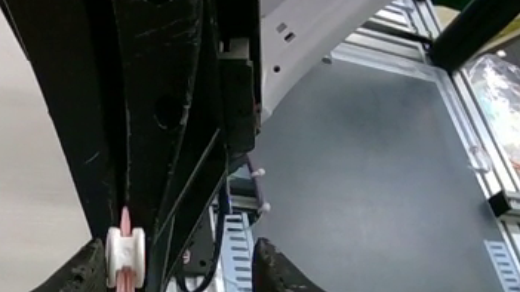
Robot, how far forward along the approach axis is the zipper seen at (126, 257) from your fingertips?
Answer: 10 mm
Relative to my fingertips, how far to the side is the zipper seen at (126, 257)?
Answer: left by 15 mm
